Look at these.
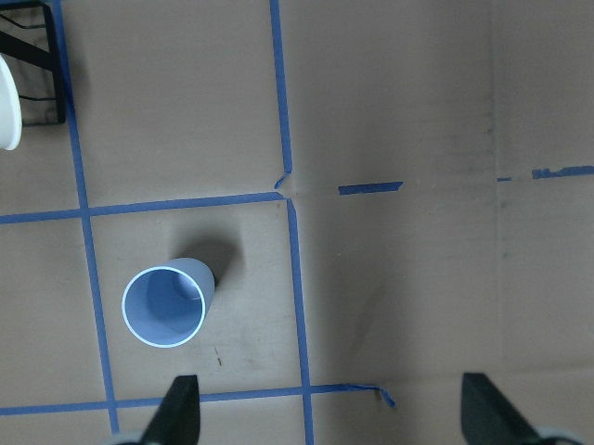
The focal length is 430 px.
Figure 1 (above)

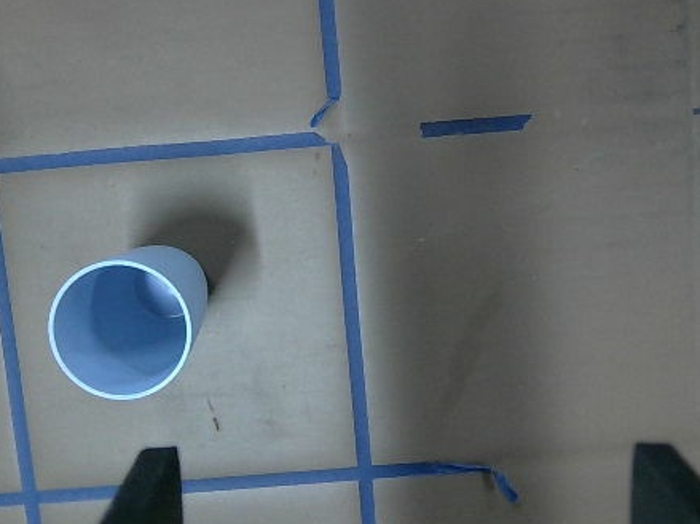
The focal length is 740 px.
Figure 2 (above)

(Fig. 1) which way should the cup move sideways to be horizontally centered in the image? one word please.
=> Right
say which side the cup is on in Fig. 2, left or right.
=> Left
